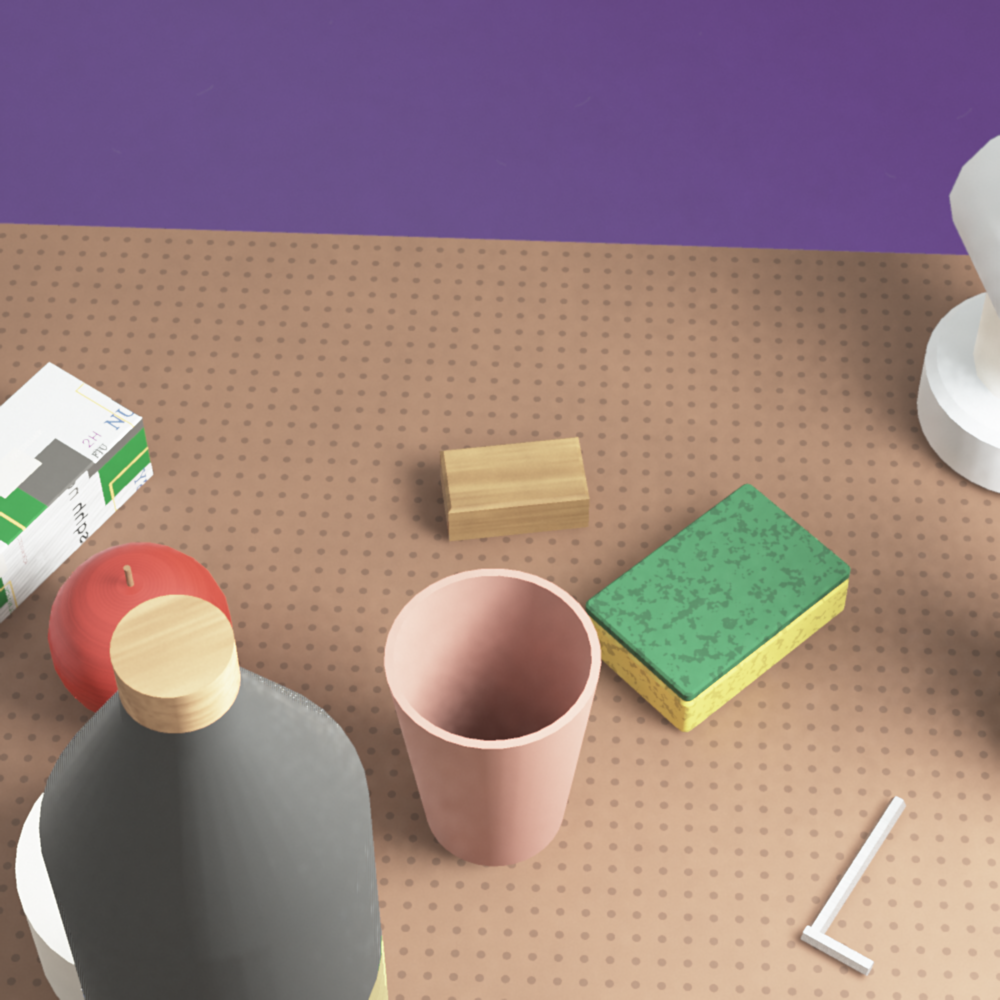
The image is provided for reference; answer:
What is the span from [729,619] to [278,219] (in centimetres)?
148.2

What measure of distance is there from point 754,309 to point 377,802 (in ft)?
0.950

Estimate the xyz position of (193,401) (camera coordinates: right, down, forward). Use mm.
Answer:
(-128, -41, 1065)

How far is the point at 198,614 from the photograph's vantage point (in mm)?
620

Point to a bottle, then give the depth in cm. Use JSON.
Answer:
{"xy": [211, 829], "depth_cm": 63.5}

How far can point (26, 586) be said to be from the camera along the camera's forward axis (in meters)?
0.999

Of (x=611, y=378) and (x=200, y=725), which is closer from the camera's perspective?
(x=200, y=725)

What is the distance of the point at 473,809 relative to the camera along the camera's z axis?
2.915ft

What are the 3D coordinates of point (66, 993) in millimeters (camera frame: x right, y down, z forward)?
(-151, 172, 883)

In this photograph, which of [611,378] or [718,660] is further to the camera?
[611,378]

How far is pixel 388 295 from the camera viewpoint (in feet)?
3.610

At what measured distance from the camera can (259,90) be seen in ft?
8.161

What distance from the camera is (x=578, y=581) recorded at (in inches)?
39.66

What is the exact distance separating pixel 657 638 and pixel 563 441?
0.106 meters

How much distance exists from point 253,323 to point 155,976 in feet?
1.559

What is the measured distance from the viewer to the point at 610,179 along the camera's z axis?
2.411m

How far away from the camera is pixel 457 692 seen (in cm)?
92.8

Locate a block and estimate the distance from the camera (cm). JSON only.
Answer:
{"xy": [514, 489], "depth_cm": 100.8}

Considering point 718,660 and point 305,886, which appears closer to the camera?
point 305,886
